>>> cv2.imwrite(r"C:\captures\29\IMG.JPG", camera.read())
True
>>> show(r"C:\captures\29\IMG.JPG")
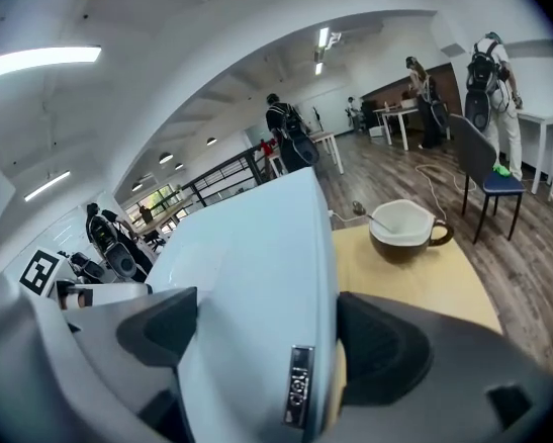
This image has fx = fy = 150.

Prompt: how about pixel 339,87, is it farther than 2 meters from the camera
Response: Yes

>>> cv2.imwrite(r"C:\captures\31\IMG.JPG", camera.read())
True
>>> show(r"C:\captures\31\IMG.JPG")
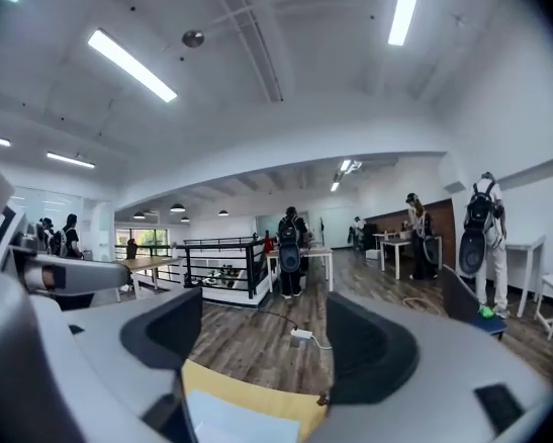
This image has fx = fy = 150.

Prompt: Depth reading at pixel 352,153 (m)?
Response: 2.09 meters

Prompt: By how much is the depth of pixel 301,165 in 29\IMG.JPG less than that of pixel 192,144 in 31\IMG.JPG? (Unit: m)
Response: 0.52 meters

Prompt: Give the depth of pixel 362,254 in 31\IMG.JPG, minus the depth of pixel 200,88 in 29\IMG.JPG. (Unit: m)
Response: 4.03 meters

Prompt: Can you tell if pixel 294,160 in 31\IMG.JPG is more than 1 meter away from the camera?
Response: Yes

